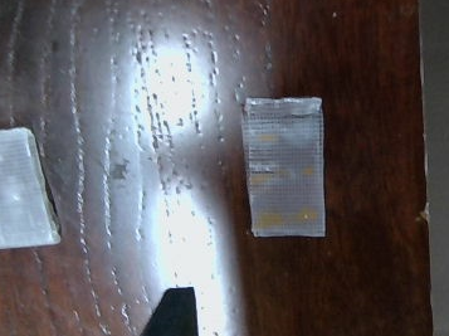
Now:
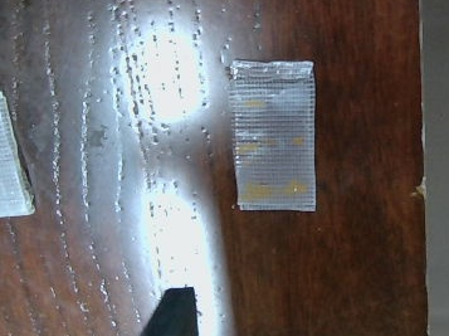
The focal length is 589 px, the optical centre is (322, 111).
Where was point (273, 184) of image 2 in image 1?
[285, 212]
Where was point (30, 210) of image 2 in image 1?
[56, 239]
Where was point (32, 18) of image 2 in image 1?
[59, 62]
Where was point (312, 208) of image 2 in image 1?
[322, 233]
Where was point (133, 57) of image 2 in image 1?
[154, 96]
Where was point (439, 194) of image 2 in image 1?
[442, 212]
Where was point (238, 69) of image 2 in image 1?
[251, 106]
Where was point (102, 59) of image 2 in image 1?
[124, 98]
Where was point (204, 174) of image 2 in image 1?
[219, 203]
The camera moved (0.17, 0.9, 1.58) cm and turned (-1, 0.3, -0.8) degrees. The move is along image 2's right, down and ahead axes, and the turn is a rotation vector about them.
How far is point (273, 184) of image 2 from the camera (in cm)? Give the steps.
Same point in image 1: (285, 212)
Lens distortion: small
With the camera's turn undone = (285, 212) rotated by (1, -0.3, 0.8) degrees = (281, 201)
Disparity in y = 201 - 184 = 17 px
Pixels from centre = 201 - 111 = 90 px
Depth = (focal length * move down - pixels from centre * move ahead) / disparity = (589 * 0.9 - 90 * 1.58) / 17 = (530.1 - 142.2) / 17 = 387.9 / 17 = 22.8 cm
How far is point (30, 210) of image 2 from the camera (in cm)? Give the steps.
Same point in image 1: (56, 239)
Lens distortion: small
With the camera's turn undone = (56, 239) rotated by (1, -0.3, 0.8) degrees = (52, 225)
Disparity in x = 52 - 30 = 22 px
Pixels from centre = 52 - 322 = -270 px
Depth = (focal length * move right - pixels from centre * move ahead) / disparity = (589 * 0.17 - (-270) * 1.58) / 22 = (100.13 - (-426.6)) / 22 = 526.73 / 22 = 23.9 cm
